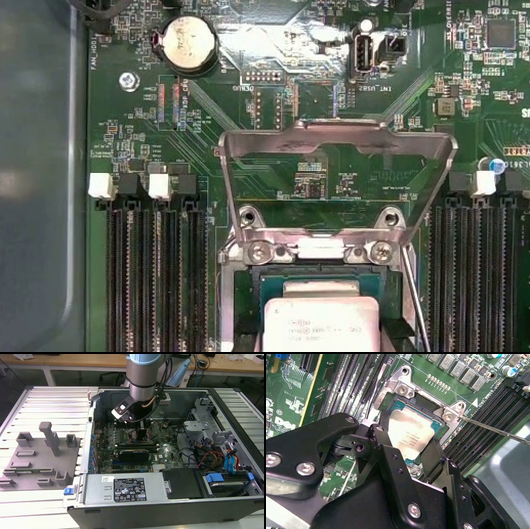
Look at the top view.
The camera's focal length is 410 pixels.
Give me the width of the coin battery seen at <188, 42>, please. The width of the coin battery seen at <188, 42> is 2.4 cm.
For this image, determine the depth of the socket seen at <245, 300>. From the viewpoint of this photo, the socket seen at <245, 300> is 15.8 cm away.
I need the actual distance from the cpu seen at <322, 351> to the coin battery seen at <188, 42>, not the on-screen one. The Euclidean distance from the cpu seen at <322, 351> to the coin battery seen at <188, 42> measures 12.6 cm.
